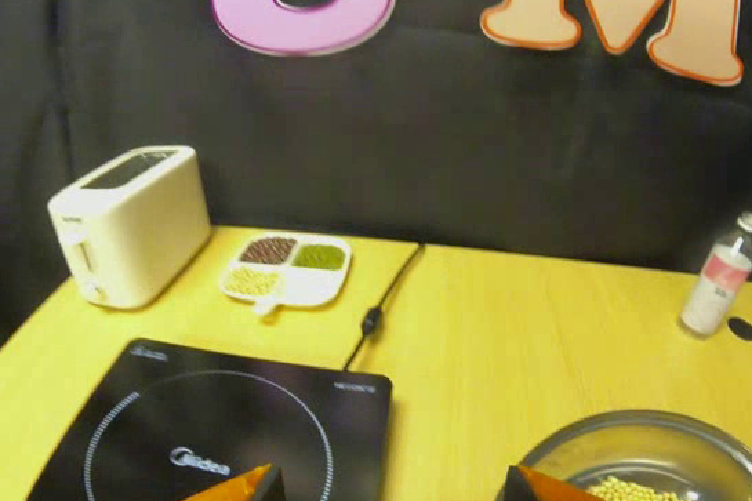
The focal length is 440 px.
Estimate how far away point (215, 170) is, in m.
0.594
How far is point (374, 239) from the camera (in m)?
0.625
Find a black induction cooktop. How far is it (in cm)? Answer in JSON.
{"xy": [217, 472], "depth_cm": 27.1}
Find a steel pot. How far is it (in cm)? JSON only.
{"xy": [698, 453], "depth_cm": 26.4}
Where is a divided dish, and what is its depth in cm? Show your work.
Location: (286, 268)
Edge pixels: (222, 273), (347, 273)
Size in pixels = 347 - 222 = 125 px
True size ≈ 15.9 cm
Depth = focal length · true size / size in pixels = 440 · 15.9 / 125 = 56.0 cm
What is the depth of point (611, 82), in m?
0.438
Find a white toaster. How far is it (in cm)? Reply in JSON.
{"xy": [130, 224], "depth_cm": 43.0}
